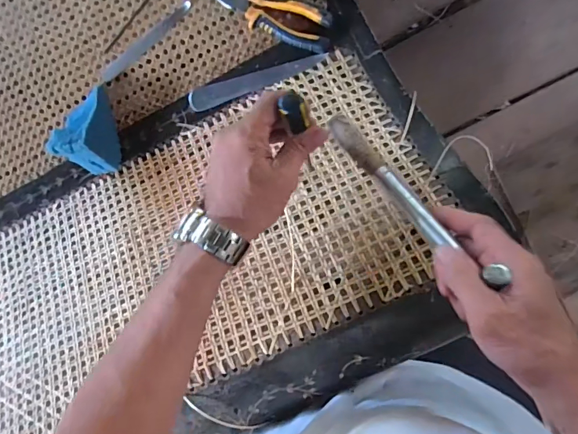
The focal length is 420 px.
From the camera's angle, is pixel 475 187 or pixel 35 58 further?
pixel 35 58

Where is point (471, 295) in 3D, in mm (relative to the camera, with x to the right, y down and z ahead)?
(132, 57, 312)

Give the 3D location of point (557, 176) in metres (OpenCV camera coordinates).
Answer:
(0.728, -0.111, 1.172)

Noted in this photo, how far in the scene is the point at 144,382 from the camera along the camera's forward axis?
12.22 inches

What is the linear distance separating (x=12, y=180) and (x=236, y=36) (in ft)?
1.205

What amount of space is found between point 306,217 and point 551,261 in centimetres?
101.8

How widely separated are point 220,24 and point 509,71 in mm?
988

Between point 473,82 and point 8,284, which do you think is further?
point 473,82

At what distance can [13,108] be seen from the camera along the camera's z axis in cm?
57.1

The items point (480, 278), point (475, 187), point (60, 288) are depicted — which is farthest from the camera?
point (60, 288)

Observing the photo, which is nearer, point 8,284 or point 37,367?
point 37,367

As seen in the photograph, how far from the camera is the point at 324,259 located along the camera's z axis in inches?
17.44

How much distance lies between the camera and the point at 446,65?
4.140 feet

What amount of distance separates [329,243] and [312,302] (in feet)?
0.209

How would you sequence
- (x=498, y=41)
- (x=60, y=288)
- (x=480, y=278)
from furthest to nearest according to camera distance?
(x=498, y=41), (x=60, y=288), (x=480, y=278)

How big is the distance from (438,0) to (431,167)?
0.993 meters

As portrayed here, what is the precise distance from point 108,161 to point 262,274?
0.262m

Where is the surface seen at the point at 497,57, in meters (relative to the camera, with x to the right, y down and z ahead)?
(0.593, -0.455, 1.216)

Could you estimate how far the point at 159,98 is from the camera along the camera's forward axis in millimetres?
556

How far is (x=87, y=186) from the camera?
0.569 m

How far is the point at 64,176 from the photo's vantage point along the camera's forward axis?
574 millimetres

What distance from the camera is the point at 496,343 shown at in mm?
300

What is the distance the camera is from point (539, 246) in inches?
46.84
